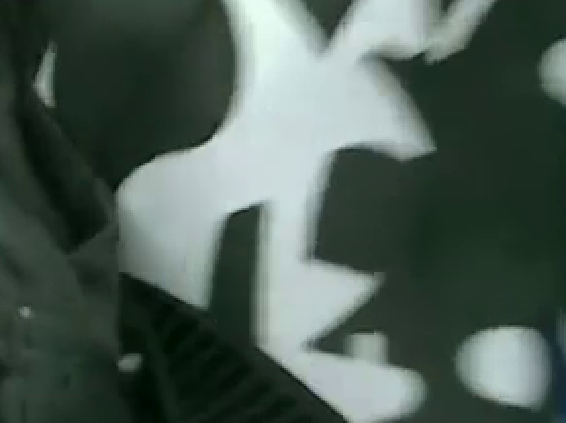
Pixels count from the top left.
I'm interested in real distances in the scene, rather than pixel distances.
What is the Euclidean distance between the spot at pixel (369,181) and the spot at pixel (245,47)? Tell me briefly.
Close to 0.9 in.
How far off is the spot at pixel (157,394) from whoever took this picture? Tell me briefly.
About 4.1 in.
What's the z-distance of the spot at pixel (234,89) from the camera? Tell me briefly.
Roughly 4.6 in.
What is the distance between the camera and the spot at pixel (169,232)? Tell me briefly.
Roughly 4.7 in from the viewpoint.
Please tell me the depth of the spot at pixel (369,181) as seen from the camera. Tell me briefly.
4.7 in.
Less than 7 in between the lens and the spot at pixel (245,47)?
Yes.
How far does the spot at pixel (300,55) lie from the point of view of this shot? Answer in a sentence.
It's about 4.6 in away.
